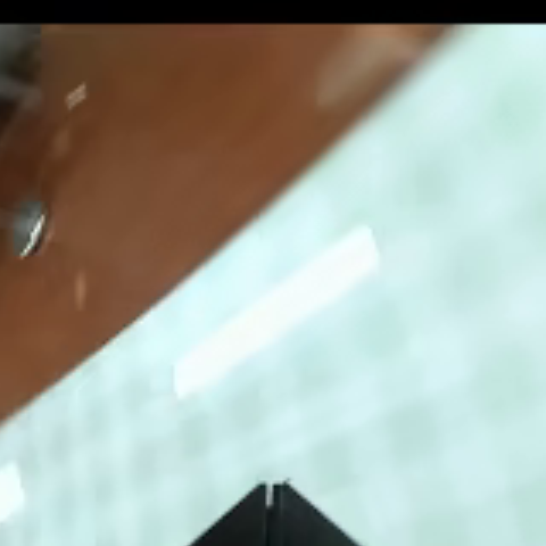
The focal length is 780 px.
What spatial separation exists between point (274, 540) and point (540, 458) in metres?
0.34

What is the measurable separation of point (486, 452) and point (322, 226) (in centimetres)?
23.8

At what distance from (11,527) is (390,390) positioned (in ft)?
1.92

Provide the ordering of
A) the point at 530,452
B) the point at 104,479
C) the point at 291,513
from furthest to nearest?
the point at 104,479
the point at 530,452
the point at 291,513

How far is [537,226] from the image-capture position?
50.1cm

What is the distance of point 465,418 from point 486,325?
0.06 meters

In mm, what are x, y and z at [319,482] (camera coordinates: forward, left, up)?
(582, -35, -159)

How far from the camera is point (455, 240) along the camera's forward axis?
0.54 meters

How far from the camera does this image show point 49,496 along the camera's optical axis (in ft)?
2.85

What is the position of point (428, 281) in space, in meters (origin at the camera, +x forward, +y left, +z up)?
(0.552, -0.109, -0.006)

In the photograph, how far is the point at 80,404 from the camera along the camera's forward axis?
34.26 inches

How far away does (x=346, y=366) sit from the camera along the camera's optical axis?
0.59m

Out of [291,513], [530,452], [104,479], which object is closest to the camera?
[291,513]

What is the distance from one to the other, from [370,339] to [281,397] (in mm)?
99

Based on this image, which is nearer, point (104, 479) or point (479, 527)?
point (479, 527)

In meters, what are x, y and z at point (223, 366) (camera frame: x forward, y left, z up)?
(0.696, 0.044, -0.084)

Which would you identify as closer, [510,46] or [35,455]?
[510,46]

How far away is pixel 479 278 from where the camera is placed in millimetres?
522

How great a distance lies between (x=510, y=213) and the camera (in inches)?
20.42

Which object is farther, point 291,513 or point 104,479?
point 104,479

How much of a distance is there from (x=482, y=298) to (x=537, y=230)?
54mm

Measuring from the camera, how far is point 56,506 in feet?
2.80

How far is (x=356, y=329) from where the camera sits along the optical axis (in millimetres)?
590
